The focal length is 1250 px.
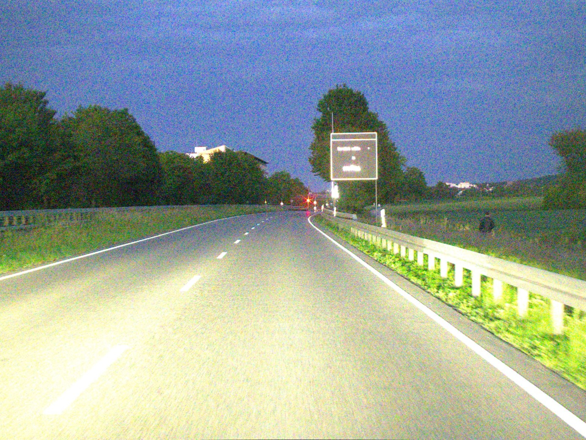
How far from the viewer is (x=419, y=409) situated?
916 cm

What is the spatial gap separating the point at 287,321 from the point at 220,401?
6120 mm

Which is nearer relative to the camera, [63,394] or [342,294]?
[63,394]

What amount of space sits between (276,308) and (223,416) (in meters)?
8.64

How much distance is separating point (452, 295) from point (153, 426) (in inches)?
472

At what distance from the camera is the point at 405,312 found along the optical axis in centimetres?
1688

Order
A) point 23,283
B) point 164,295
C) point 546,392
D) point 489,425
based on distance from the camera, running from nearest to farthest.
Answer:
point 489,425 < point 546,392 < point 164,295 < point 23,283

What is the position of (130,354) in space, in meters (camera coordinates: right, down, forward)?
(-1.58, 1.30, 12.22)

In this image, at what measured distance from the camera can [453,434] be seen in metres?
8.25

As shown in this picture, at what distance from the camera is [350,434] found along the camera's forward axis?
322 inches

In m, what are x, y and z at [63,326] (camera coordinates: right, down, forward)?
(-2.70, 1.24, 14.72)

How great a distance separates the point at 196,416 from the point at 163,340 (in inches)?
195

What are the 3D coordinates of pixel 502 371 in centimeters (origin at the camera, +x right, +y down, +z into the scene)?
(186, 134, 1116)

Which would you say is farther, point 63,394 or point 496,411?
point 63,394

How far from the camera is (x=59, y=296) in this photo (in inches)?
752

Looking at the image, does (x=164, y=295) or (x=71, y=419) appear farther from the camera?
(x=164, y=295)

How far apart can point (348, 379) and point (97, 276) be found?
46.1ft

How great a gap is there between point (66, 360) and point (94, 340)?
157cm

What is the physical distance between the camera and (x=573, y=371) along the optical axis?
1131cm

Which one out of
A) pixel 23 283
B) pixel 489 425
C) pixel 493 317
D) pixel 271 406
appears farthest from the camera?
pixel 23 283

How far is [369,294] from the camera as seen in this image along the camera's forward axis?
20.2 meters

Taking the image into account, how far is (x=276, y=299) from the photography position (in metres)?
18.8

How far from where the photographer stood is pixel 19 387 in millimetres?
10115
